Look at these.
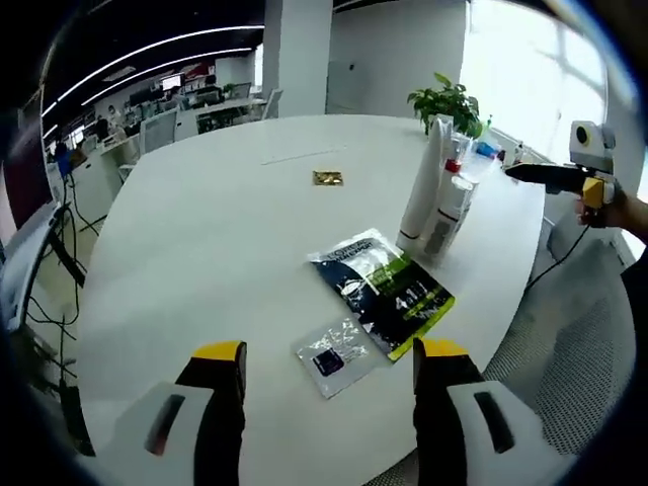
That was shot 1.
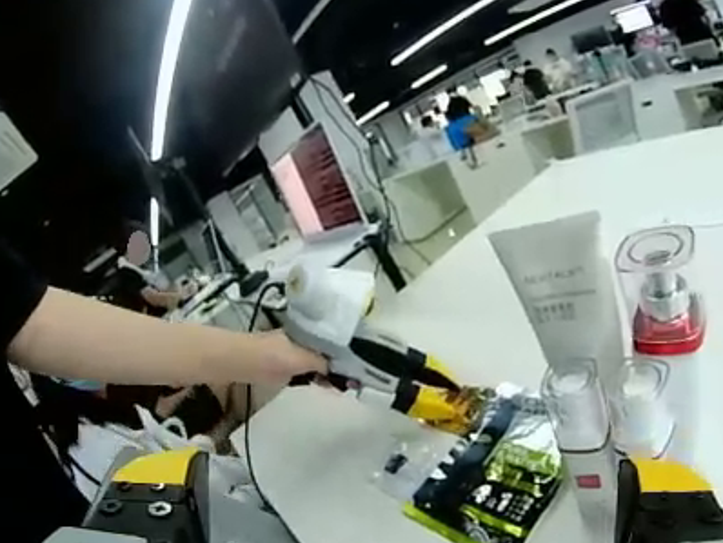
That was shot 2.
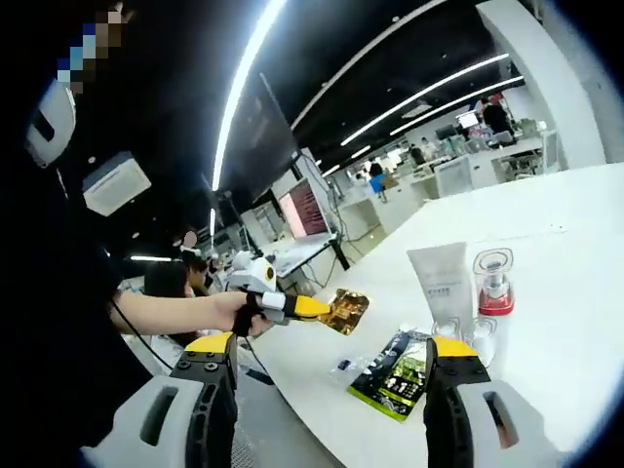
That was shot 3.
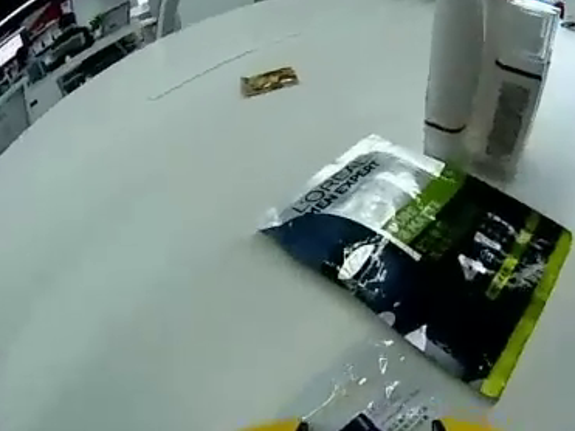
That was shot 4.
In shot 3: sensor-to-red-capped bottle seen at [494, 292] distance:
129 mm
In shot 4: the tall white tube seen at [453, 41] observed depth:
144 mm
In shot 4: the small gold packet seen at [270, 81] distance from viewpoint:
360 mm
